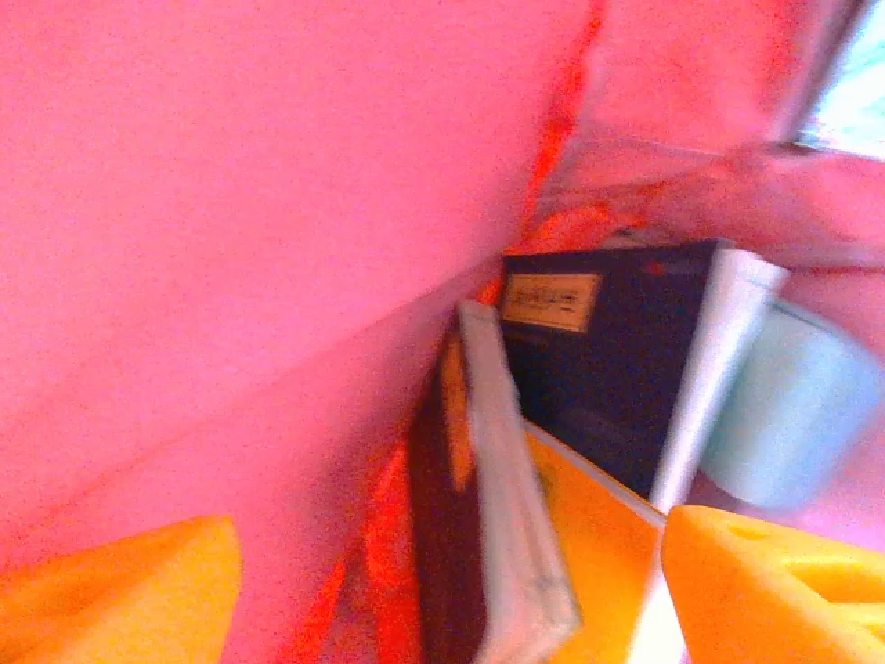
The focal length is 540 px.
[request] If the items were numbered upward starting from the bottom of the picture, which of the dark navy book at pixel <609, 358> or the yellow-orange book at pixel <596, 555> gets the smaller number?
[reply] the yellow-orange book
[request] If the hand sits mid-frame, which side of it, left or right, has more room to spare because of the yellow-orange book at pixel <596, 555>?
[reply] left
